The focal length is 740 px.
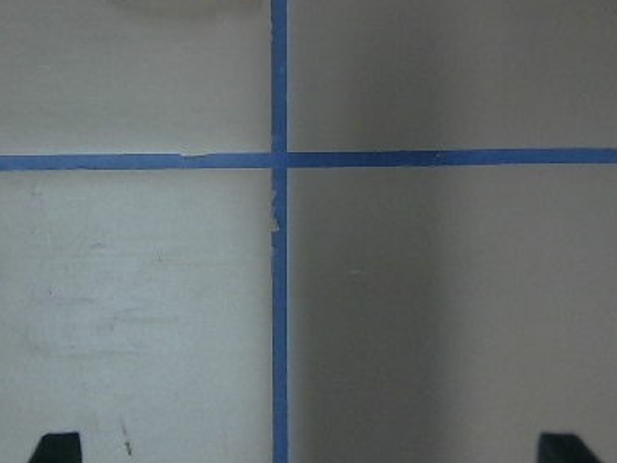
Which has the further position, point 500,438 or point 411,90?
point 500,438

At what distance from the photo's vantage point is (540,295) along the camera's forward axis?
0.505 m

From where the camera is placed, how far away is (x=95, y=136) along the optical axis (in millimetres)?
468

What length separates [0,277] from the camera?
1.574ft

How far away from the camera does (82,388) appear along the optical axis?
497 mm

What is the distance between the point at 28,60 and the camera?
0.457 m

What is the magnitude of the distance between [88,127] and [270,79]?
12.1 cm

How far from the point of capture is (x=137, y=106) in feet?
1.531

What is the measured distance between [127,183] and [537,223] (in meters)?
0.267

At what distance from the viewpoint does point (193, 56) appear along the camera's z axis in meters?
0.464

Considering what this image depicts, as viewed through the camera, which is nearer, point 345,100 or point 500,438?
point 345,100

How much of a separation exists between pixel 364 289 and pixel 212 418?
0.443ft

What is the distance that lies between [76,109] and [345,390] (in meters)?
0.256

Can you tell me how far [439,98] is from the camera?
1.568 feet

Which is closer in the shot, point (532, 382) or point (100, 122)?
point (100, 122)

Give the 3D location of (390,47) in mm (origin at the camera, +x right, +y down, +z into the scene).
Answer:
(52, -117, 470)

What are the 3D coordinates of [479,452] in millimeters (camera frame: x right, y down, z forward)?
(114, 148, 522)

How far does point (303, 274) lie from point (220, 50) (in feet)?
0.510

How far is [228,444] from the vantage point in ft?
1.673

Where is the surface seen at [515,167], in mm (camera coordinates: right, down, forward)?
(132, -42, 489)

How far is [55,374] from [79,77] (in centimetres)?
19.8
